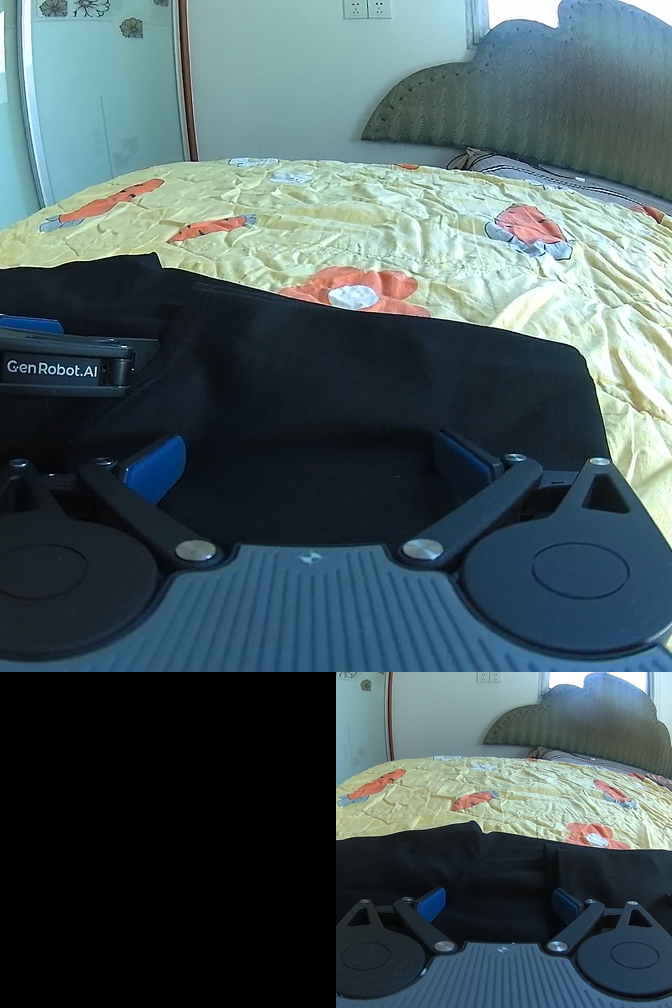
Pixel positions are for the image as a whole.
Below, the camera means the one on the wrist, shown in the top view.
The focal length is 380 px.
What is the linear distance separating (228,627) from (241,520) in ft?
0.26

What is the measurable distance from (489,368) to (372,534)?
86mm

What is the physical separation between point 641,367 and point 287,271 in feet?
0.86

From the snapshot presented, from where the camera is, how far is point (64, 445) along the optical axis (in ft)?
0.40

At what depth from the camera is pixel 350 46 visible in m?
1.12

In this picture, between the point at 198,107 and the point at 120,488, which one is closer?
the point at 120,488

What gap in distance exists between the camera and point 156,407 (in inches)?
5.63

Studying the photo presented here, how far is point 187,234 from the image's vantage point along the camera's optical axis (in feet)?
1.18

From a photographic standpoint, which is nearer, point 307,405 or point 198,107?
point 307,405

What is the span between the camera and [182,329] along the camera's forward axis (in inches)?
7.58

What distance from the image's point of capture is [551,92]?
998mm

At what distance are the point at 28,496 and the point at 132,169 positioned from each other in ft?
4.58

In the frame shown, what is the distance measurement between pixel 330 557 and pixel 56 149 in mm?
1215

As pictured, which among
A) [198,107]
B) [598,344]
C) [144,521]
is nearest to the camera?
[144,521]

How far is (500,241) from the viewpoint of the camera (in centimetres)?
34.5

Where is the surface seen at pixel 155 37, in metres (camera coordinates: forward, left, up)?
(1.018, 0.656, 1.145)

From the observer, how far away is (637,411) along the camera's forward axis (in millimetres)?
162

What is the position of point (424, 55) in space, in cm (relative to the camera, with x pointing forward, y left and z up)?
(108.3, -33.1, 99.3)

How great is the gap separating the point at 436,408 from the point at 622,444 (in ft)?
0.34

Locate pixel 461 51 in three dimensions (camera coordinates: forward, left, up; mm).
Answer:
(1043, -462, 1005)

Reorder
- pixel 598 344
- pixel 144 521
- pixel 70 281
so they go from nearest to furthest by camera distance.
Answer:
pixel 144 521 → pixel 598 344 → pixel 70 281

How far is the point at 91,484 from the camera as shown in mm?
67
